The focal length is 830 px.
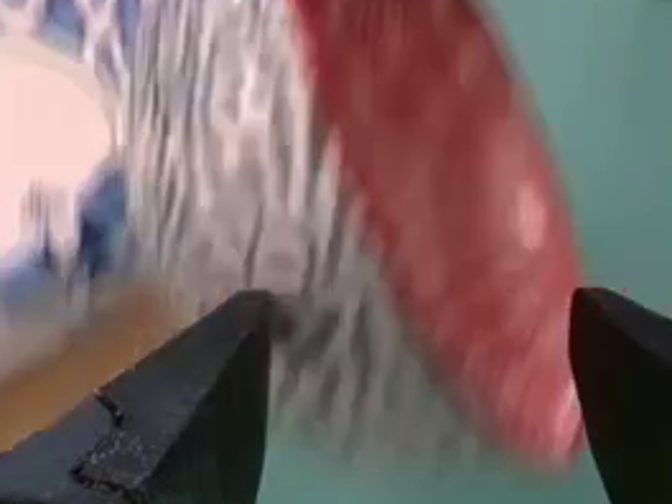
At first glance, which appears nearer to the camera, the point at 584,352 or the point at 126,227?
the point at 584,352

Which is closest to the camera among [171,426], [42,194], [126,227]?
[171,426]

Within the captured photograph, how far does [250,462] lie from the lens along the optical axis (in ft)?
0.301

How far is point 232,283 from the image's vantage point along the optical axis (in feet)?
0.404

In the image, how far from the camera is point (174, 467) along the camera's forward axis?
0.216 feet

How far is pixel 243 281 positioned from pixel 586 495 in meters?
0.192

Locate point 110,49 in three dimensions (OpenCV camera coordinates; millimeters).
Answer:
(-81, -73, 292)

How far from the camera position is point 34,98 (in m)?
0.305

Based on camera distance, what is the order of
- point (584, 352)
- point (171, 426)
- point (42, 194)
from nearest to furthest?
point (171, 426) < point (584, 352) < point (42, 194)

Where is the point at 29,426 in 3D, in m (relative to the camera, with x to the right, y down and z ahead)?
(-0.096, 0.054, 0.264)

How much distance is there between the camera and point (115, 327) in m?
0.280

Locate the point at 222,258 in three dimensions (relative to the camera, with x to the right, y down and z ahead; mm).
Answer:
(-17, 1, 124)

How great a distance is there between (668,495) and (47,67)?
28.4cm

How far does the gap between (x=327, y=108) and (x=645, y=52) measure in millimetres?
315

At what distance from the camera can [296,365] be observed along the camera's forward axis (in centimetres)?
12.1

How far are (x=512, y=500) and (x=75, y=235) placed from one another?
0.531 ft

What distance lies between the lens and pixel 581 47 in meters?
0.393

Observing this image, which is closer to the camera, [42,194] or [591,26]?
[42,194]

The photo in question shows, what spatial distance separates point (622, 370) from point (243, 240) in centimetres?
5.6

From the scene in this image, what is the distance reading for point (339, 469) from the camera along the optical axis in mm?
290

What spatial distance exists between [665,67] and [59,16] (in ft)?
0.877

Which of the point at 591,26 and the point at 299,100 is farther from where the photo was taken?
the point at 591,26

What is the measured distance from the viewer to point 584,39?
395 millimetres
